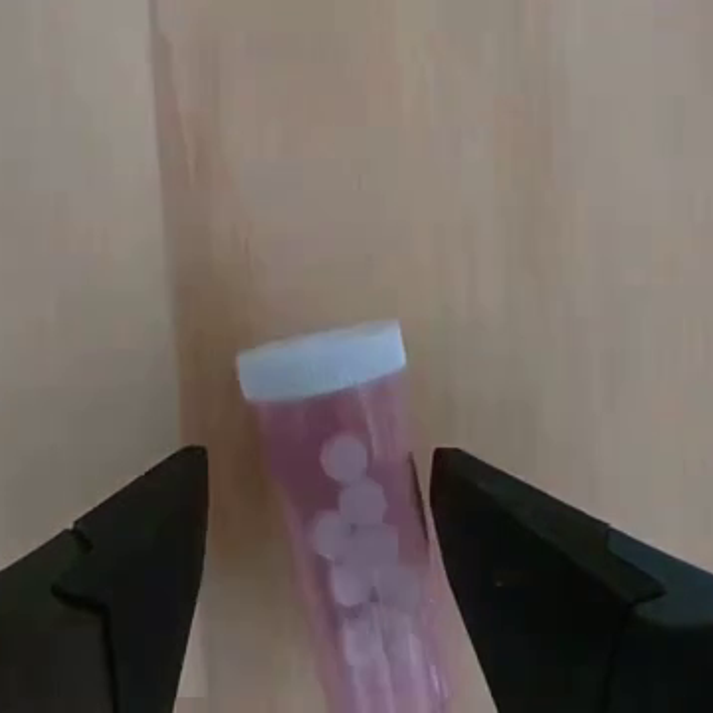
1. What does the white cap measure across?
My estimate is 1.1 centimetres.
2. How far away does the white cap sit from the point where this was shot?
Somewhere near 10.6 centimetres.
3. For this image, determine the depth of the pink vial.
That's 11.1 centimetres.
